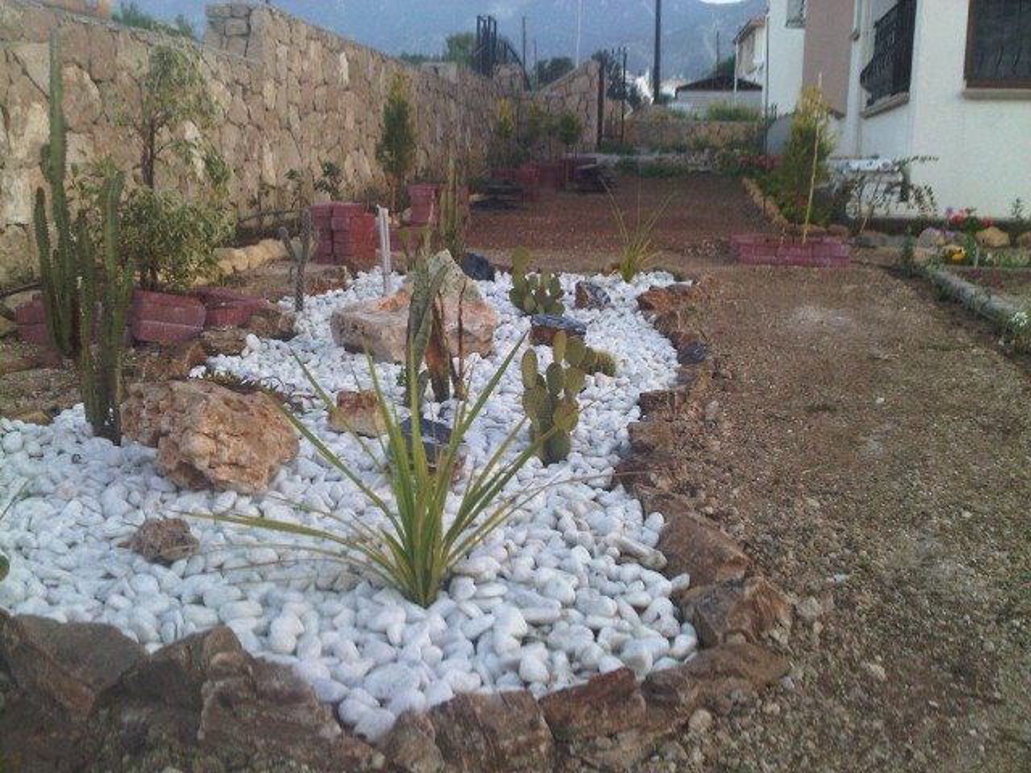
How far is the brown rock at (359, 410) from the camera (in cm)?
325.8
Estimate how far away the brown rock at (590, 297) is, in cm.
587.1
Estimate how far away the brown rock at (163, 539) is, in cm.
236.9
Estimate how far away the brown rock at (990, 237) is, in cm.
950.0
